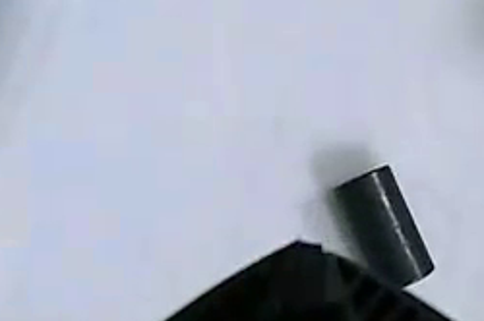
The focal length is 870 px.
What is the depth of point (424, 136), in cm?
26.7
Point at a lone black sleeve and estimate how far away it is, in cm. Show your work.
Position in the image: (384, 225)
Opposite edges: (358, 176), (412, 283)
Apparent size = sqrt((412 - 358)^2 + (283 - 176)^2) = 120 px
Real size: about 3.4 cm
Distance = focal length * real size / apparent size = 870 * 3.4 / 120 = 24.6 cm
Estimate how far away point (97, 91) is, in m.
0.254
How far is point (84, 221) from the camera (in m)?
0.249
